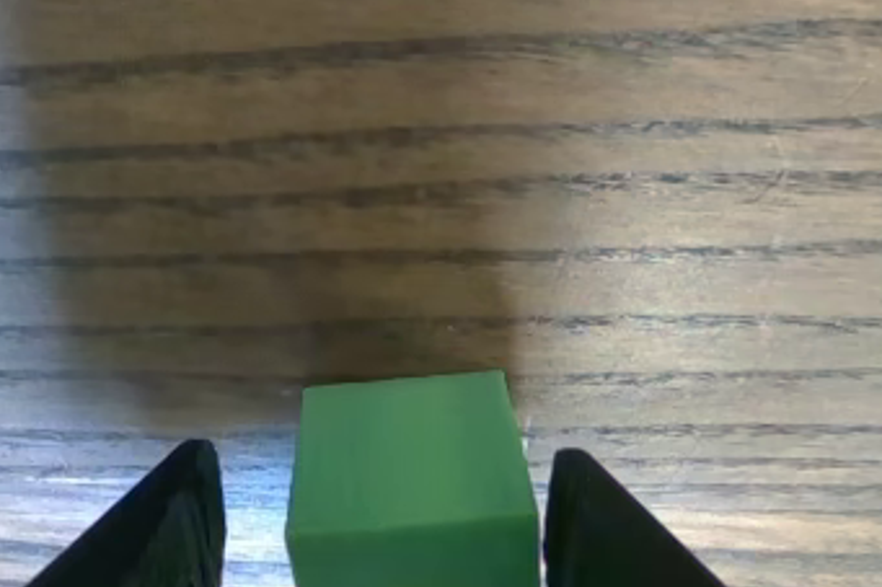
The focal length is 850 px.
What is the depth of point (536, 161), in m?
0.10
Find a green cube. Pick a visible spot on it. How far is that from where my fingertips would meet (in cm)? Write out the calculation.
Where the fingertips would meet: pixel (387, 482), depth ≈ 9.8 cm
Green cube: pixel (415, 508), depth ≈ 8.8 cm
Ahead = object depth - fingertip depth = 8.8 - 9.8 = -1.0 cm
Right of the fingertips ≈ 0.3 cm
Down from the fingertips ≈ 0.0 cm
Straight-line distance = sqrt(ahead^2 + right^2 + down^2) = sqrt((-1.0)^2 + 0.3^2 + 0.0^2) = 1.0 cm
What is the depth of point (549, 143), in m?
0.10
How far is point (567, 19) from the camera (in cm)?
9.7
